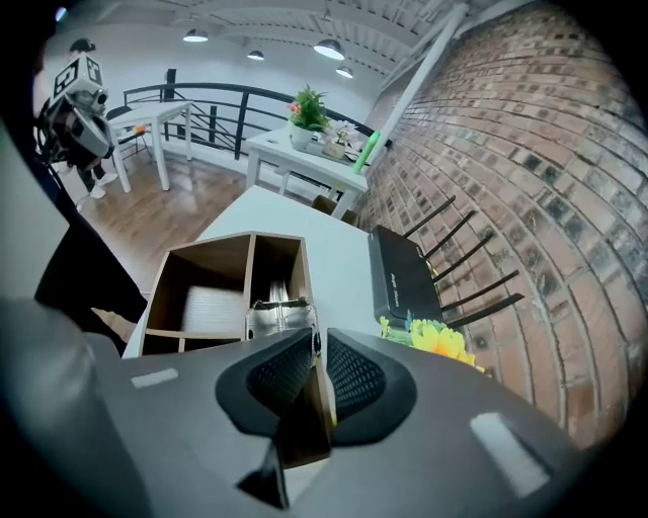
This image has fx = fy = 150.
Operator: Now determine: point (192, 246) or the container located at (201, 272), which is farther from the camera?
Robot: The container located at (201, 272)
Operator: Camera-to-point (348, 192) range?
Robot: 69.2 cm
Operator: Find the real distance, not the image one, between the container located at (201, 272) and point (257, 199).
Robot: 22.9 cm
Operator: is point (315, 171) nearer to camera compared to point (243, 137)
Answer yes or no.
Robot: Yes
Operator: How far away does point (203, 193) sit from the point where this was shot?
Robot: 126.1 cm
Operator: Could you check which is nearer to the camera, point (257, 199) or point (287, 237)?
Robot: Point (287, 237)
